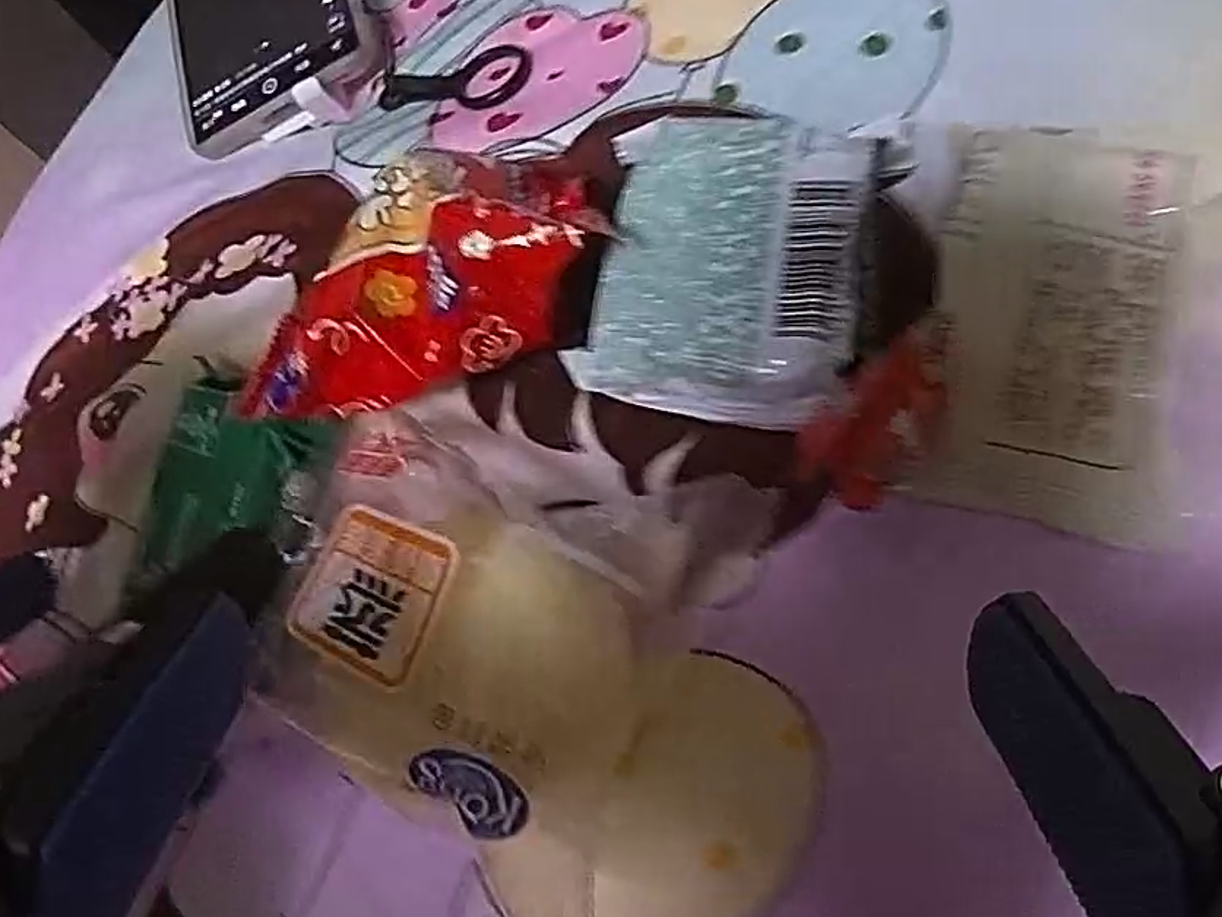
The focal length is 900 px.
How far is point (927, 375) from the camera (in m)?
0.139
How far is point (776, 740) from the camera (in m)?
0.149
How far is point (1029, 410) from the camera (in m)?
0.149
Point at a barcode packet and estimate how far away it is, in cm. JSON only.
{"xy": [727, 302], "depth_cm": 16.9}
